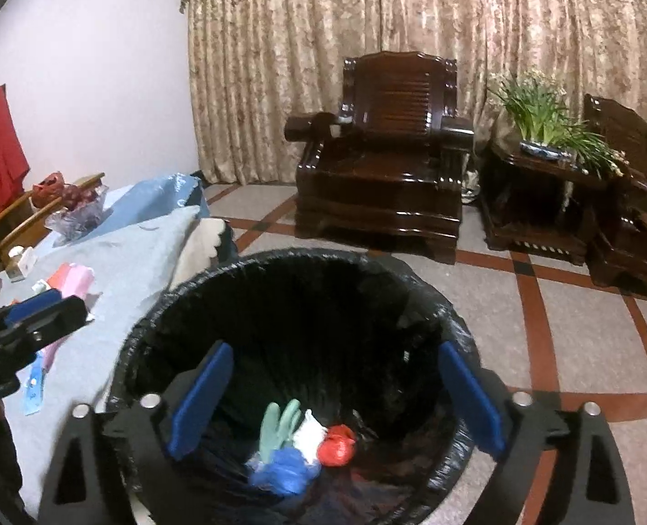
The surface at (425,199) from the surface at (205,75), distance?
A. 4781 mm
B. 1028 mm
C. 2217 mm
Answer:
C
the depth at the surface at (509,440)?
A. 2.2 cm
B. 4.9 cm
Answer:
B
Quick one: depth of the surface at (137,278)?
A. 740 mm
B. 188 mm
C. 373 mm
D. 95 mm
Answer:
C
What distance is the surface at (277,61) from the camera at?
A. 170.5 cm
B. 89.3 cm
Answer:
A
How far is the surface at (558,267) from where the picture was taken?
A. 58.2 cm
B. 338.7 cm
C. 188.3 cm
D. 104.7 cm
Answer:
D
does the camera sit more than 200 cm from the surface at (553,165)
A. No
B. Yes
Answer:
A
